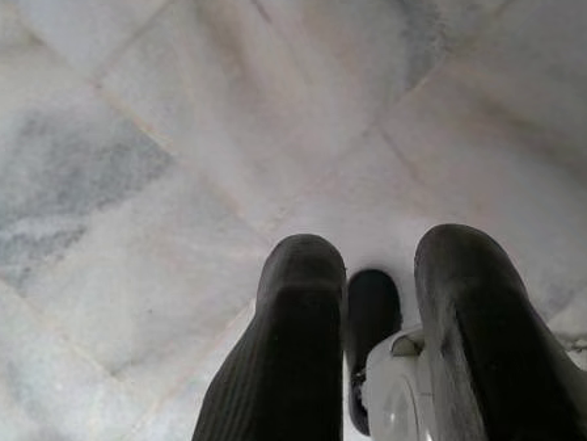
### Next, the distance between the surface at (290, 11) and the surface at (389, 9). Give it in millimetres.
Roughly 117 mm in a straight line.

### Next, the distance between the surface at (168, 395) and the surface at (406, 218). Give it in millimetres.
Roughly 354 mm in a straight line.

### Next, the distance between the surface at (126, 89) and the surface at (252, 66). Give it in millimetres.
Roughly 150 mm in a straight line.

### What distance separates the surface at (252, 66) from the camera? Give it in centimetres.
The camera is 63.5 cm from the surface at (252, 66).

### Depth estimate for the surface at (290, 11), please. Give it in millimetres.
Close to 631 mm.

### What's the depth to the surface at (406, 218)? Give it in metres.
Depth: 0.621 m.

